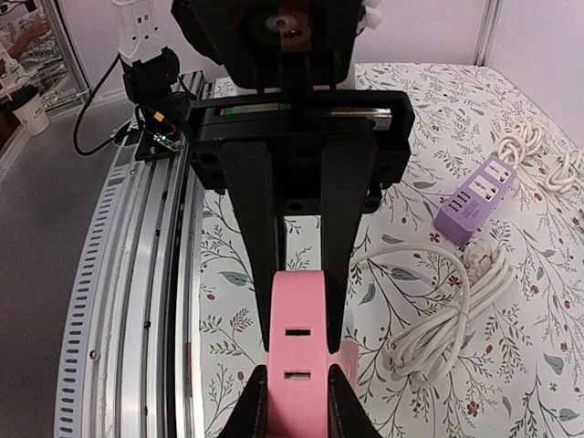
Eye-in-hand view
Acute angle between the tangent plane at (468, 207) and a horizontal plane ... 1°
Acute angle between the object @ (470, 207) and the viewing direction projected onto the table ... 56°
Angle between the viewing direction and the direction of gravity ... 38°
